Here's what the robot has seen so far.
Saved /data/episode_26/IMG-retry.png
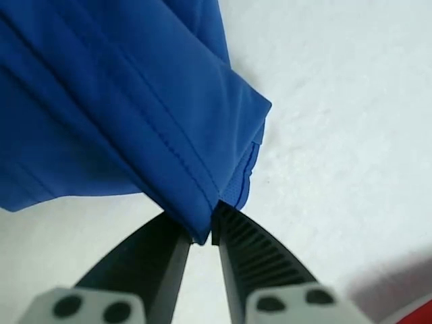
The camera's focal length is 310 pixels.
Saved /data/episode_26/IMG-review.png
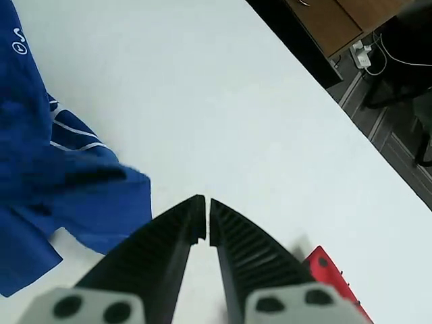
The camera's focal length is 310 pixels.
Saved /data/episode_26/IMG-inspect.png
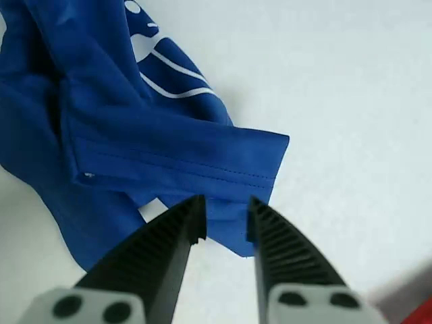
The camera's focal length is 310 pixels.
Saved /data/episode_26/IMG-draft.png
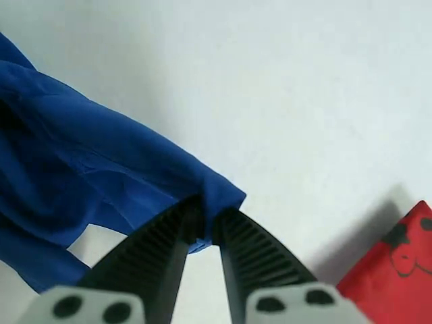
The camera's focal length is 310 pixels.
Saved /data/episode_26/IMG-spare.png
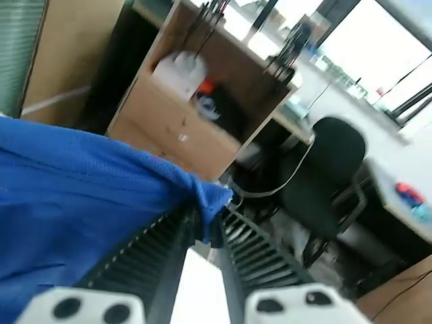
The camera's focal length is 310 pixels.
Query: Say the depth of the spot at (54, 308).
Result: 71 millimeters
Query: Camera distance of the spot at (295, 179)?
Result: 2009 millimeters
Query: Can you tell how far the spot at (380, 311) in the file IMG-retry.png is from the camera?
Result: 203 millimeters
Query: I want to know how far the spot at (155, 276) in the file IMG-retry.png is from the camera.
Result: 87 millimeters
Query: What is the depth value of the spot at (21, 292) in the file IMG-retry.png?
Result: 163 millimeters
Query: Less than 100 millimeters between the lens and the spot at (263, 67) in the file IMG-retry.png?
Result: No
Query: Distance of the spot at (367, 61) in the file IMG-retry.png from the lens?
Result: 166 millimeters
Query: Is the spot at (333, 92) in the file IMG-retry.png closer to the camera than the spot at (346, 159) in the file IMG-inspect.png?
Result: Yes
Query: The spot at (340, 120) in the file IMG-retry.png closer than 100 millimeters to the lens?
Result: No
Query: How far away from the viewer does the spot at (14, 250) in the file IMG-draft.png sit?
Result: 197 millimeters
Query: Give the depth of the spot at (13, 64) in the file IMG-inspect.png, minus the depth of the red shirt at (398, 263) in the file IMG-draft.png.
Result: -47 millimeters
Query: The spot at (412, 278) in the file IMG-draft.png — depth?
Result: 234 millimeters
